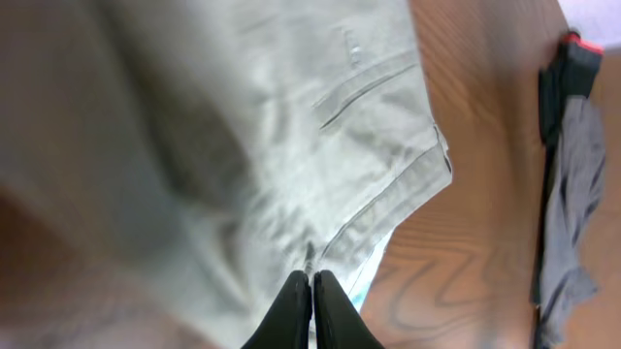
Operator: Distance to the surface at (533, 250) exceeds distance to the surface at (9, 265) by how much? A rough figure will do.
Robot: Approximately 52 centimeters.
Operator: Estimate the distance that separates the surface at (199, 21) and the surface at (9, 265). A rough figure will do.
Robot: Approximately 13 centimeters.
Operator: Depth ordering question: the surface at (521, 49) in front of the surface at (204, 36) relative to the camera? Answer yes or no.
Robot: No.
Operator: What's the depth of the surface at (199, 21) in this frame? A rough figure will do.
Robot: Approximately 16 centimeters.
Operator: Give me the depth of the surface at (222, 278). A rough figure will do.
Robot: Approximately 18 centimeters.
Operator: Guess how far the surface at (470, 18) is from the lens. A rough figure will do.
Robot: Approximately 38 centimeters.
